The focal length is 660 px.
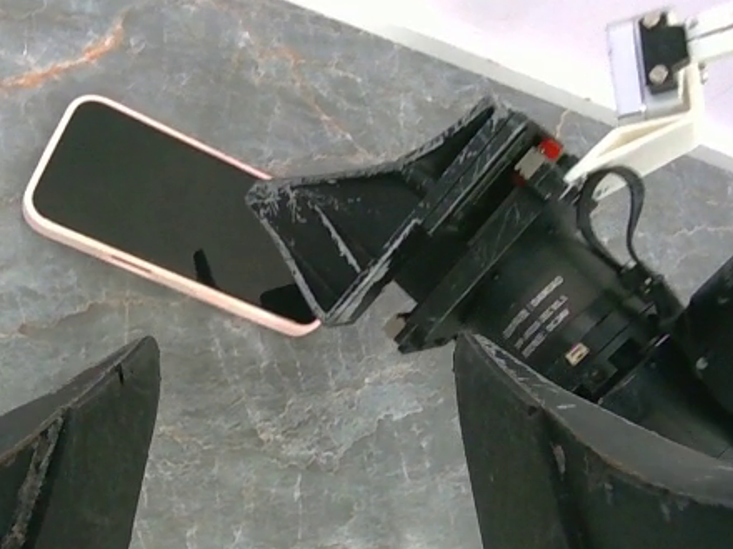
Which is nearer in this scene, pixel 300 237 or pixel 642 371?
pixel 642 371

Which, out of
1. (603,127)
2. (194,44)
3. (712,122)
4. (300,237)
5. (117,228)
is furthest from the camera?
(712,122)

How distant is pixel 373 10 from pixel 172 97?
0.567 feet

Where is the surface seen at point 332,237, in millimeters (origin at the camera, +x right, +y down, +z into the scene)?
(-14, -15, 256)

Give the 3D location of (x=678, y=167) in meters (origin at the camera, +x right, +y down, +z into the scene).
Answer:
(0.269, -0.093, 0.585)

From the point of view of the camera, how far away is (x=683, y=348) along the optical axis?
8.08 inches

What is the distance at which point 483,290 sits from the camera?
0.759 ft

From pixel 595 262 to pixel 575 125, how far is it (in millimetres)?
333

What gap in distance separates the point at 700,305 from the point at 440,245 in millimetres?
83

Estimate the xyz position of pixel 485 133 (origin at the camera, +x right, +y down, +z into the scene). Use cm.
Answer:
(3.8, -4.6, 21.6)

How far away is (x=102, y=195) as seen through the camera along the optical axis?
28.9 cm

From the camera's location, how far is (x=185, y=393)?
29.2 cm

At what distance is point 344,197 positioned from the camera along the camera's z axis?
0.254 meters

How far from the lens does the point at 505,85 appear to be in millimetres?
493

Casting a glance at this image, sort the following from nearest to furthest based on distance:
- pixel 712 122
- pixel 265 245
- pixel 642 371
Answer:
pixel 642 371
pixel 265 245
pixel 712 122

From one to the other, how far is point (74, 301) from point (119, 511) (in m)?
0.185

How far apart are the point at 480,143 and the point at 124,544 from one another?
158mm

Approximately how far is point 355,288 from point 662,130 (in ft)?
0.384

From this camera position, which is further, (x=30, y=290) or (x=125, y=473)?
(x=30, y=290)

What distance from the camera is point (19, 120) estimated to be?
0.954 ft

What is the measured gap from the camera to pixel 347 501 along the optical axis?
1.043 feet

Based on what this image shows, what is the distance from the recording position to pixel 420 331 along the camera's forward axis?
0.807 feet
